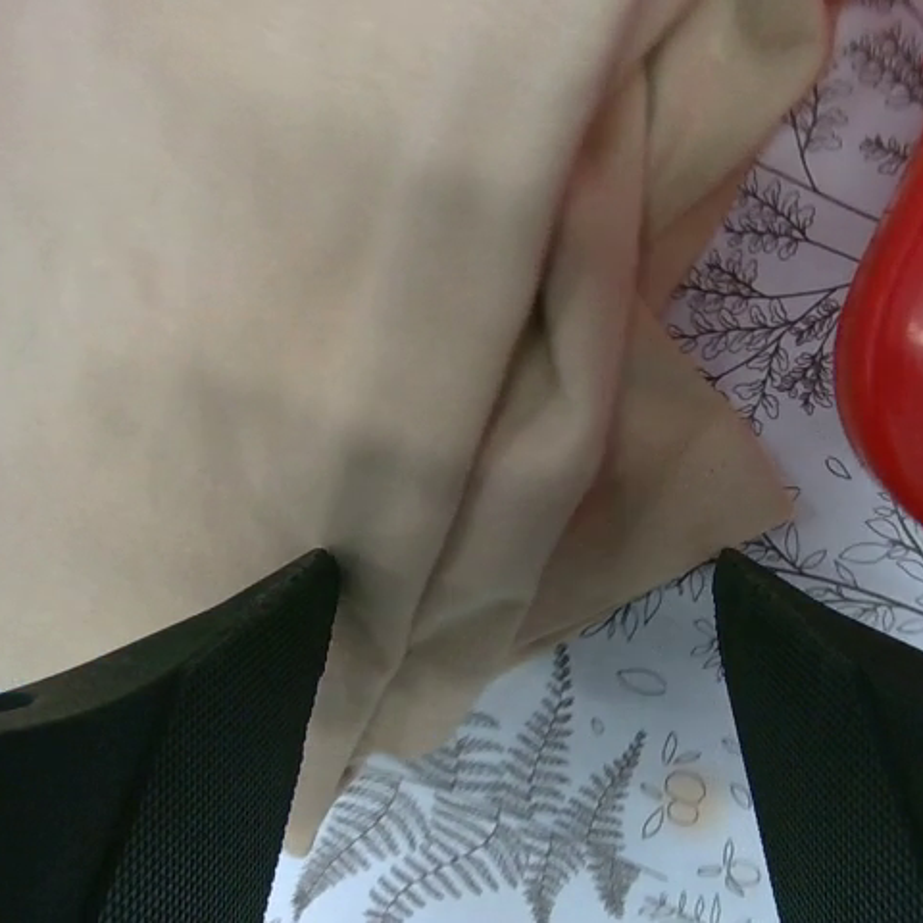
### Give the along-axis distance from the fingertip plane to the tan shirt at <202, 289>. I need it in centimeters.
3.3 centimeters along the approach axis.

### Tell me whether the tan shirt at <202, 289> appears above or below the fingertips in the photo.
In the photo, the tan shirt at <202, 289> is above the fingertips.

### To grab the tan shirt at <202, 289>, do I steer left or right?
It's left for the tan shirt at <202, 289>.

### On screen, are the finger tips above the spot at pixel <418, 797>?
Yes.

